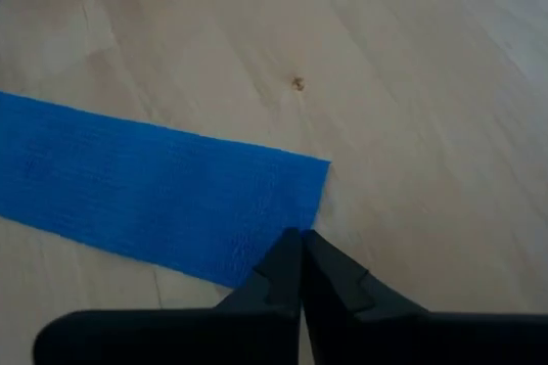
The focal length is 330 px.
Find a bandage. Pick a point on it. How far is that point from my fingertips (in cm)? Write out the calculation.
Where the fingertips would meet: at (300, 242), depth ≈ 10.9 cm
Bandage: at (122, 194), depth ≈ 12.7 cm
Ahead = object depth − fingertip depth = 12.7 − 10.9 = 1.8 cm
Right of the fingertips ≈ -6.7 cm
Down from the fingertips ≈ -1.5 cm
Distance = √(ahead² + right² + down²) = √(1.8² + (-6.7)² + (-1.5)²) = 7.1 cm
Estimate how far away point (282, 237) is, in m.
0.097
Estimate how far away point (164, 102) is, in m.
0.135
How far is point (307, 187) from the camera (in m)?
0.118
